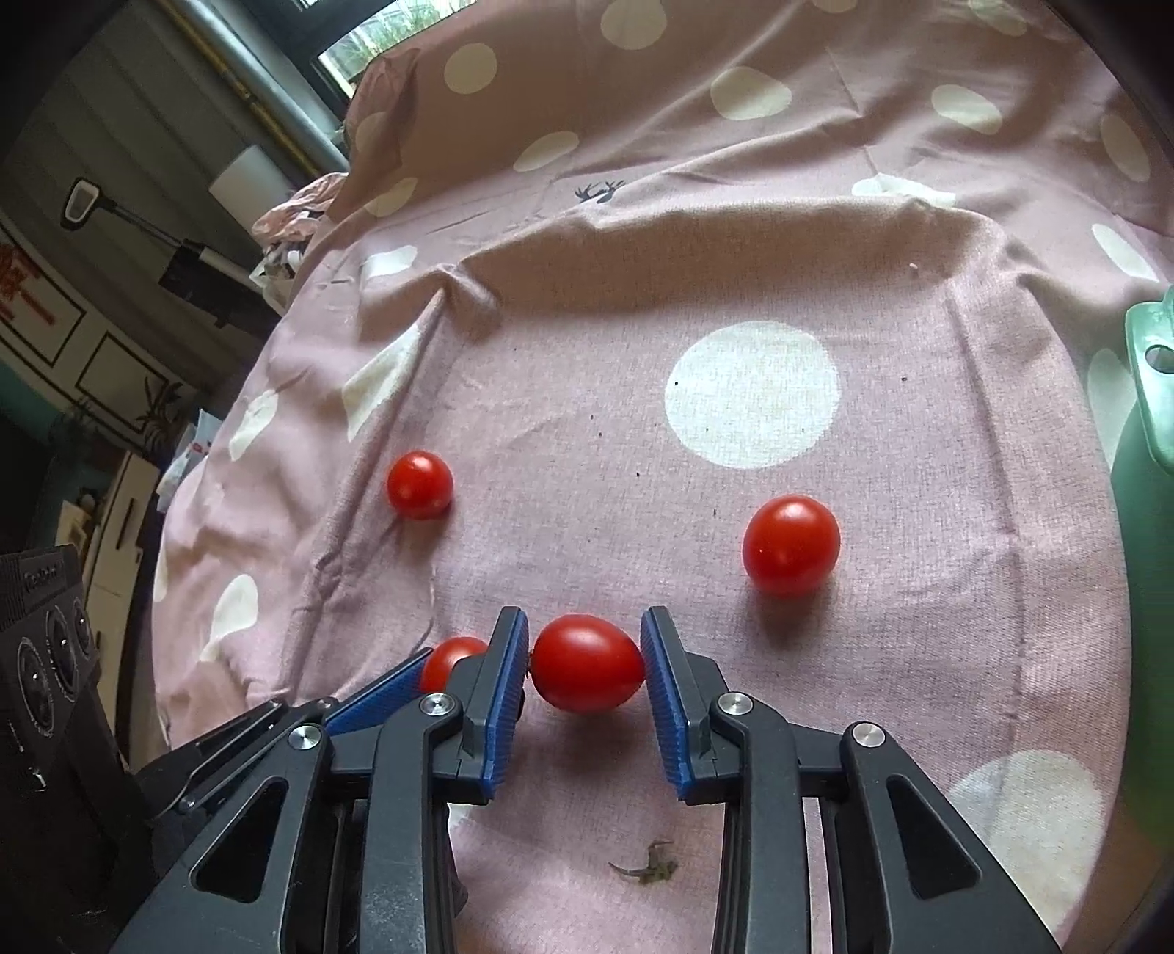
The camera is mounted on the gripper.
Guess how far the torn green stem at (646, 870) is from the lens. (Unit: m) Approximately 0.099 m.
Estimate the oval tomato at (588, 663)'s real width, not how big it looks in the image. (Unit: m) roughly 0.031 m
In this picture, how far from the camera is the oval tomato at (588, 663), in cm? It's roughly 11.2 cm from the lens.
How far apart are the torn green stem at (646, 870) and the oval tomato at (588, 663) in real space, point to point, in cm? I get 6.9 cm.
